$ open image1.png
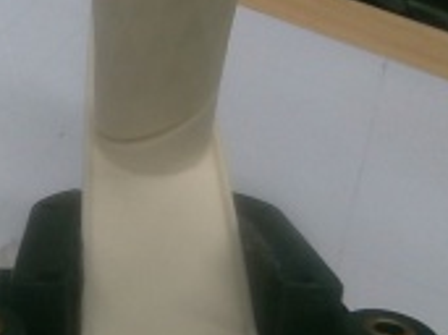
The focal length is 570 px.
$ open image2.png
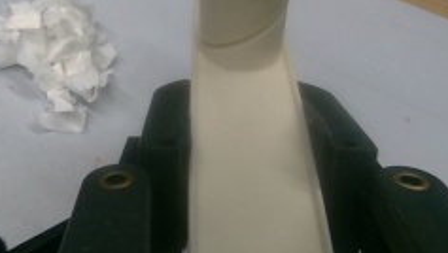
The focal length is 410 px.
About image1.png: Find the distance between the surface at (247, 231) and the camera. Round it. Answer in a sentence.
It's about 10 centimetres away.
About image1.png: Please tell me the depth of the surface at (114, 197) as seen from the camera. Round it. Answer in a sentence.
It's roughly 10 centimetres from the lens.
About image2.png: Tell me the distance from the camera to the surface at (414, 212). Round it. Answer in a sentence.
The surface at (414, 212) sits about 7 centimetres away.
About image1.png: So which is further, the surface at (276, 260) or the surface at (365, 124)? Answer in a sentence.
That's the surface at (365, 124).
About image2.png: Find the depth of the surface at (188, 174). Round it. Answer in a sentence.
It's about 8 centimetres away.
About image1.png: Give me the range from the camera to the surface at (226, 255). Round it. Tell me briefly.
Depth: 9 centimetres.
